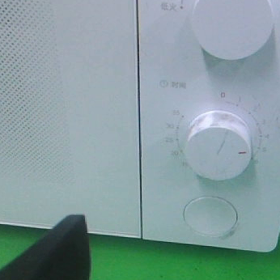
Q: whats closer to the camera the timer knob at 216,143 or the button at 211,216
A: The timer knob
Q: Before I do anything, I need to know how wide the timer knob at 216,143 is. Measure in cm. A rough figure will do.
A: About 4cm
Q: What does the button at 211,216 measure across in cm? A rough figure will do.
A: About 3cm
Q: What's the spatial distance between the button at 211,216 and the top knob at 233,13 in cm? A rough figure will do.
A: About 14cm
